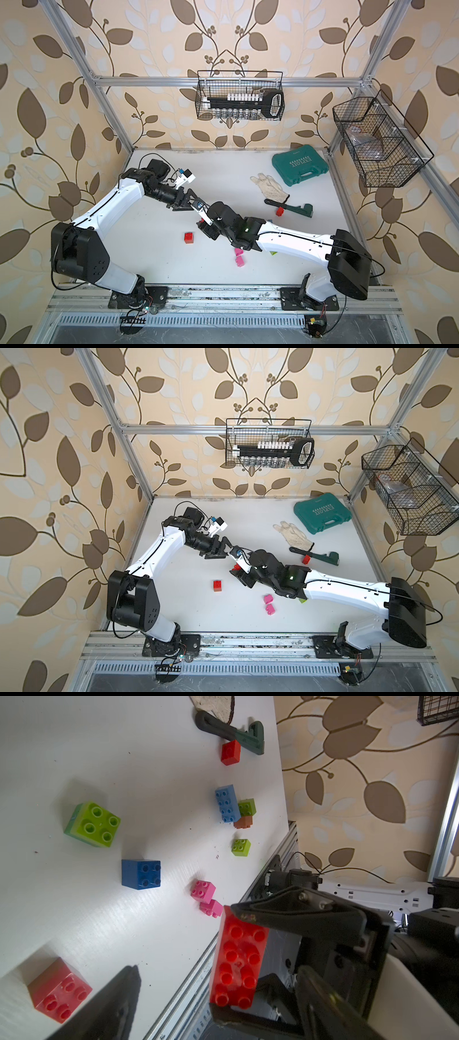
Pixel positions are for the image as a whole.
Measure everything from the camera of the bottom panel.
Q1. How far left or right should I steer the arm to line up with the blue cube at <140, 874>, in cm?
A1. That's 9.0 cm left.

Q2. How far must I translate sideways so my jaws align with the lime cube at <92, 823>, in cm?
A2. Probably 11.6 cm left.

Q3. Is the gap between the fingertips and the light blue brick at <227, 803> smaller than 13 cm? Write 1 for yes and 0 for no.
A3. 0

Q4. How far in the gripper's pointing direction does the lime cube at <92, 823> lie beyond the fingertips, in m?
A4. The lime cube at <92, 823> is 0.114 m ahead.

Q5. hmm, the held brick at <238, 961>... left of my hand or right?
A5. Right, as far as I can tell.

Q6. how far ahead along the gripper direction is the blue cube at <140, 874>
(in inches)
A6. 5.3 in from the fingertips.

